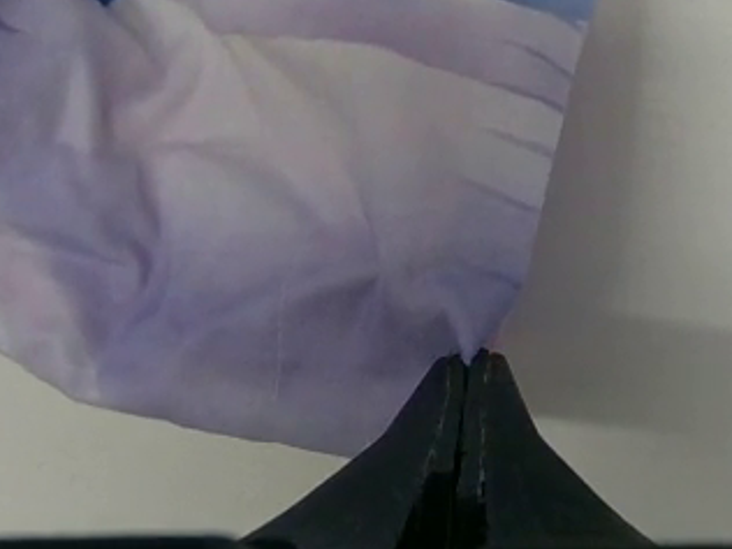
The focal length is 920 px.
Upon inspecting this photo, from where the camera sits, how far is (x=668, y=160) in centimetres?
17.3

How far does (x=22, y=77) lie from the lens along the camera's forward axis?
0.205 meters

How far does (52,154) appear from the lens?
0.669 feet

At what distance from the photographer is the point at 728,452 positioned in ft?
0.584

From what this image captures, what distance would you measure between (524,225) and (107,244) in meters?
0.088

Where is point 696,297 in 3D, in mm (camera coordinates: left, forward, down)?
(-66, 176, 5)

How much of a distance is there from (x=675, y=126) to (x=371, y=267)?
6.6 cm

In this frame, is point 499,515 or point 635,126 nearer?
point 499,515

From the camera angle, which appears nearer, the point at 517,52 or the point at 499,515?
the point at 499,515

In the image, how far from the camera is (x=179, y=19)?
200 millimetres

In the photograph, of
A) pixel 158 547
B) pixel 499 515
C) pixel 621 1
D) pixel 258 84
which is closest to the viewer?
pixel 158 547

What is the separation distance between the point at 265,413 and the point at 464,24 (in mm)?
88

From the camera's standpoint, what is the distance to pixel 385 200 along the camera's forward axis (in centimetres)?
18.4

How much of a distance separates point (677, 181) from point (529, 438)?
3.47 inches

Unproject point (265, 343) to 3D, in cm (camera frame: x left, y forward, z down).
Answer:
(2.0, 19.1, 1.4)

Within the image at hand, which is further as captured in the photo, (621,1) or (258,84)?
(258,84)

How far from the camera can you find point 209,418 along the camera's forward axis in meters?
0.196

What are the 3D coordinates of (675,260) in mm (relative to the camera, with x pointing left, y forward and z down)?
(-61, 176, -3)

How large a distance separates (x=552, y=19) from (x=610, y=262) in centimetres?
4.9

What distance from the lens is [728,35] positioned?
16.5cm

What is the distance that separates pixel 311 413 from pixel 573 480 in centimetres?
10.2

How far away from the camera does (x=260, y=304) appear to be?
19.1cm

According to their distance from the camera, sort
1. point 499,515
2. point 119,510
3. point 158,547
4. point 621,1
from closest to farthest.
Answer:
point 158,547, point 499,515, point 621,1, point 119,510
